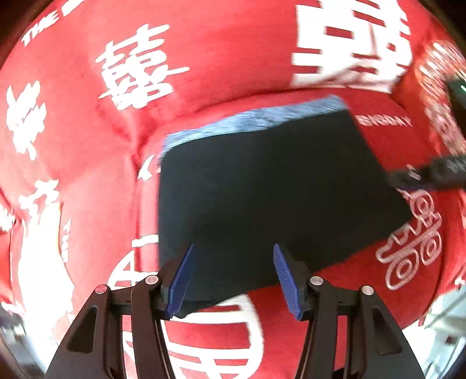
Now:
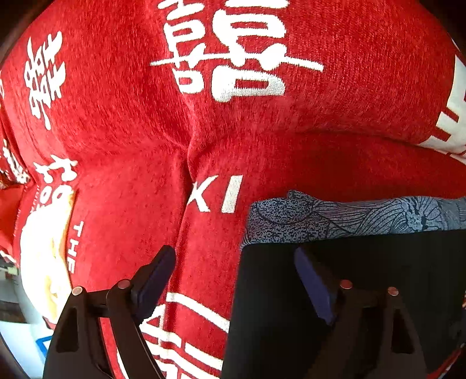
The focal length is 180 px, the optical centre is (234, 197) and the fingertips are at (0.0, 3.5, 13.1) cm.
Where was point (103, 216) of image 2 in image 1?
[85, 209]
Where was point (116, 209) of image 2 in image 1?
[93, 200]
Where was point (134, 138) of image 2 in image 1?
[97, 149]
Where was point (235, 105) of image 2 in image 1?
[150, 107]
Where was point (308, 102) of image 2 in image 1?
[187, 90]
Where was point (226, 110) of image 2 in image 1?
[146, 111]
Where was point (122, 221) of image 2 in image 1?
[98, 206]
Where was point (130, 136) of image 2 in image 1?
[94, 148]
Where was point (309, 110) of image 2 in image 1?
[190, 94]
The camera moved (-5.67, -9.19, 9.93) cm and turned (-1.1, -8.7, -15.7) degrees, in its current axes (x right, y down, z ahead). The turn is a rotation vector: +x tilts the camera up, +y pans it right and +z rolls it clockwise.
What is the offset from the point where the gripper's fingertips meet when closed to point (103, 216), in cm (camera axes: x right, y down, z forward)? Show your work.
Same point in image 1: (85, 209)
Lens distortion: too large to triangulate
Estimated depth ≈ 23.3 cm
Right of the camera ≈ -21.1 cm
Down from the camera ≈ 2.9 cm
Offset = (right, down, depth) - fingertips = (-21.1, 2.9, 23.3) - (0.0, 3.5, 13.1) = (-21.1, -0.6, 10.2) cm
Would closing now pinch that exact spot? no
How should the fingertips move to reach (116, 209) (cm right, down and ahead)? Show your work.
Same point in image 1: (93, 200)
Lens distortion: too large to triangulate
Estimated depth ≈ 23.4 cm
Right of the camera ≈ -18.2 cm
Down from the camera ≈ 1.8 cm
Offset = (right, down, depth) - fingertips = (-18.2, 1.8, 23.4) - (0.0, 3.5, 13.1) = (-18.2, -1.7, 10.3) cm
Would closing now pinch that exact spot? no
